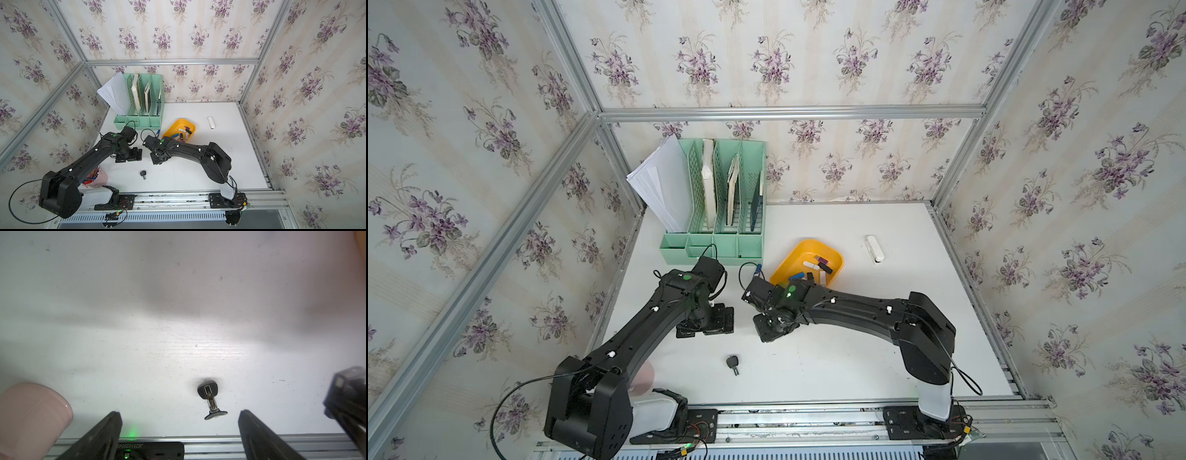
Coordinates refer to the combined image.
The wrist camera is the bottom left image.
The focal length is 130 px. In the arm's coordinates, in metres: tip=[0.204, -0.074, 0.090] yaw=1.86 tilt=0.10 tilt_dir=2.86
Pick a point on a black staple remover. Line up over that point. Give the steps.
Black staple remover: at (209, 399)
Going straight down, the gripper lands at: (178, 360)
Gap right in the image ≈ 0.045 m
Gap up in the image ≈ -0.059 m
Image right, in the arm's axes = (cos(yaw), sin(yaw)) = (cos(1.86), sin(1.86)) = (-0.285, 0.958)
Image up, in the arm's axes = (-sin(yaw), cos(yaw)) = (-0.958, -0.285)
Move = gap right × image right + gap up × image up = 0.045 × (-0.285, 0.958) + (-0.059) × (-0.958, -0.285) = (0.044, 0.060) m
Target = tip + move = (0.204, -0.074) + (0.044, 0.060) = (0.248, -0.014) m
Distance to move = √(0.044² + 0.060²) = 0.074 m
Lined up to begin with (within 0.02 m)? 0.074 ≥ 0.02, so no
